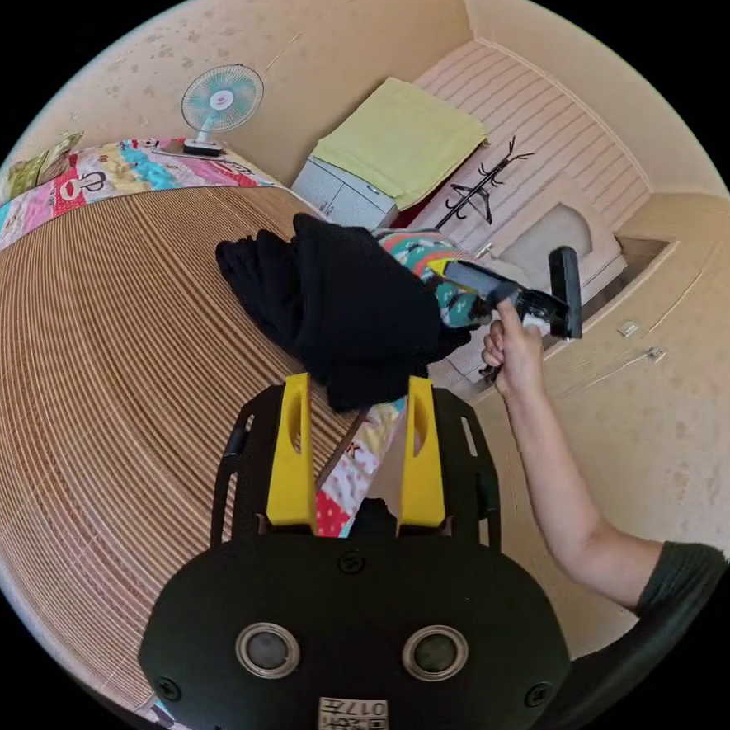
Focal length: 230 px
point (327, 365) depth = 33cm.
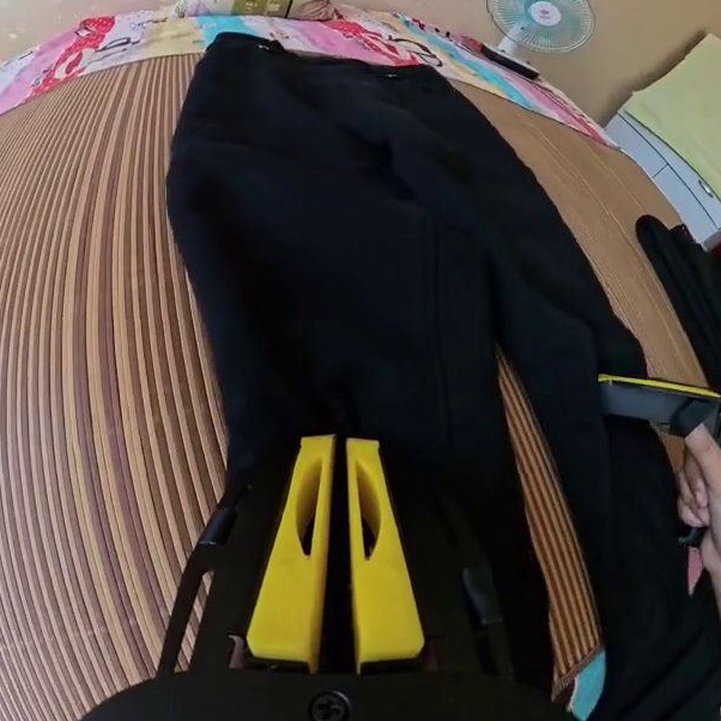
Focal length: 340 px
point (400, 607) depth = 6cm.
